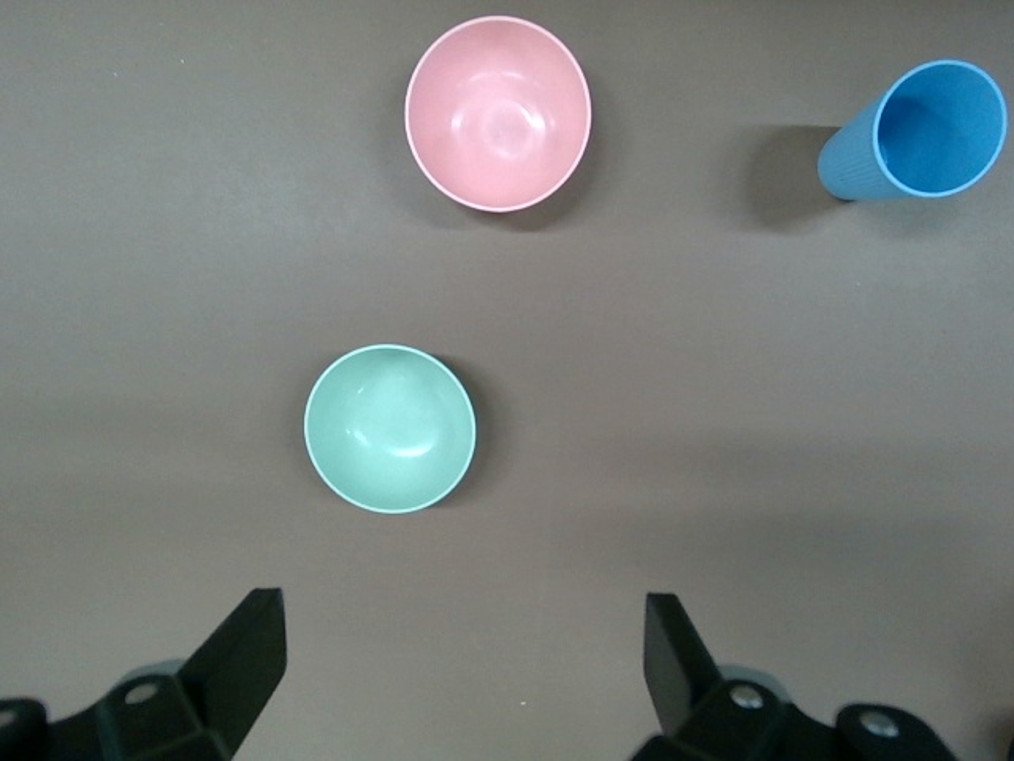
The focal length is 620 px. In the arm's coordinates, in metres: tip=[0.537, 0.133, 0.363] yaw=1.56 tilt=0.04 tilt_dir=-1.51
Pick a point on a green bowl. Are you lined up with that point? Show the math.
Green bowl: pixel (388, 424)
Where the gripper would land: (512, 401)
Error right in the picture ≈ -0.106 m
Error up in the picture ≈ -0.018 m
Picture right, in the arm's axes = (cos(yaw), sin(yaw)) = (cos(1.56), sin(1.56)) = (0.011, 1.000)
Picture up, in the arm's axes = (-sin(yaw), cos(yaw)) = (-1.000, 0.011)
Move = error right × picture right + error up × picture up = -0.106 × (0.011, 1.000) + (-0.018) × (-1.000, 0.011) = (0.017, -0.106) m
New position = tip + move = (0.537, 0.133) + (0.017, -0.106) = (0.554, 0.027) m
Distance to move = √(0.017² + (-0.106)²) = 0.107 m
Lined up (within 0.02 m)? 0.107 ≥ 0.02, so no
